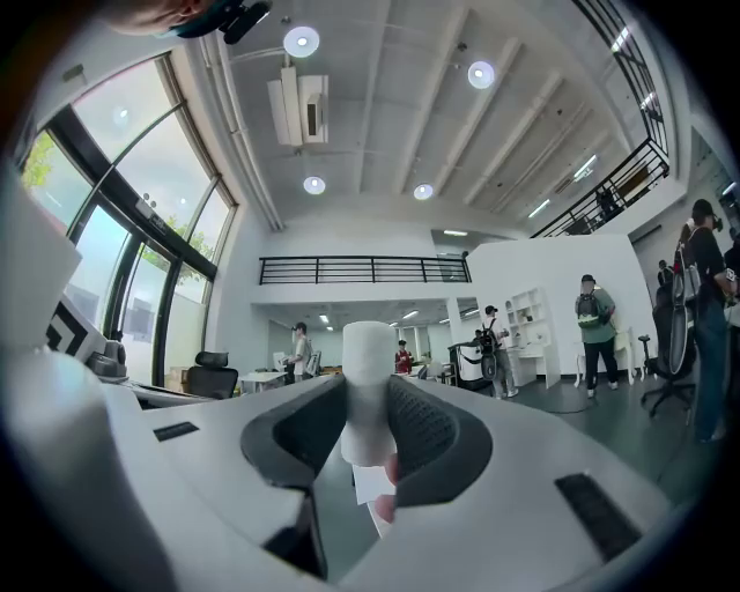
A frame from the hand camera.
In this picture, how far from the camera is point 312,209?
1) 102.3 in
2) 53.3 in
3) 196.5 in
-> 3) 196.5 in
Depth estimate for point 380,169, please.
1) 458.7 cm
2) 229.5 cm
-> 1) 458.7 cm
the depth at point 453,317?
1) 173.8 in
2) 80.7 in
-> 1) 173.8 in
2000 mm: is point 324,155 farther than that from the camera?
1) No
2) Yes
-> 2) Yes
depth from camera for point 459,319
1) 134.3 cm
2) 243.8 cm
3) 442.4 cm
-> 3) 442.4 cm
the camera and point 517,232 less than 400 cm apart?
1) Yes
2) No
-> 2) No
